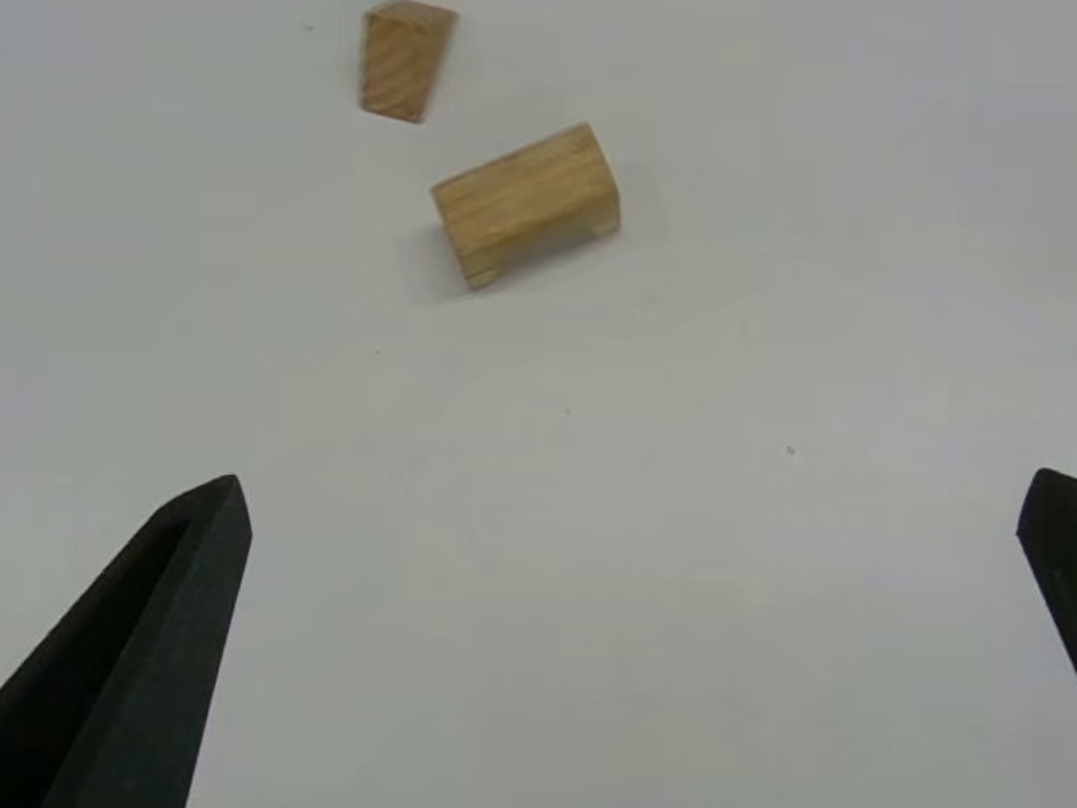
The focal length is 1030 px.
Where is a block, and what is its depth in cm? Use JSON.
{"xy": [534, 198], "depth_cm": 34.7}
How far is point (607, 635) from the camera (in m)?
0.357
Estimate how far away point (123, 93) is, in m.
0.396
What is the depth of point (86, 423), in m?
0.379
